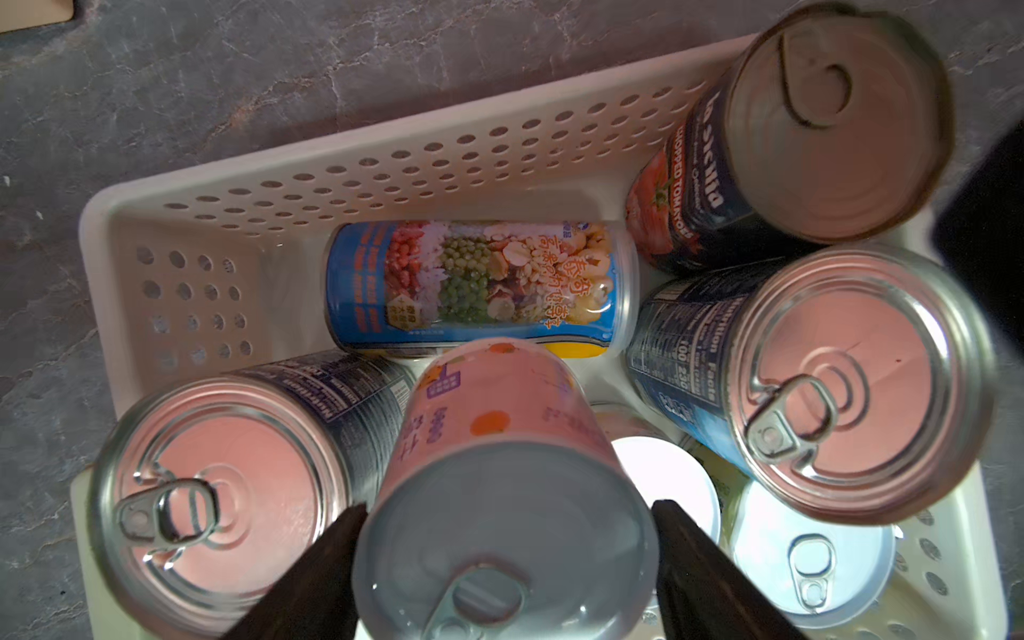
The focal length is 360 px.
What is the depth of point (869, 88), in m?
0.117
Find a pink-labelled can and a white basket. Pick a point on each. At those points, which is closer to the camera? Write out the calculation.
Pink-labelled can: pixel (510, 538), depth ~ 7.7 cm
White basket: pixel (204, 243), depth ~ 19.0 cm
Depths: 7.7 < 19.0
Answer: pink-labelled can
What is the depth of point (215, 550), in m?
0.122
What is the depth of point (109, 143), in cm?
22.9
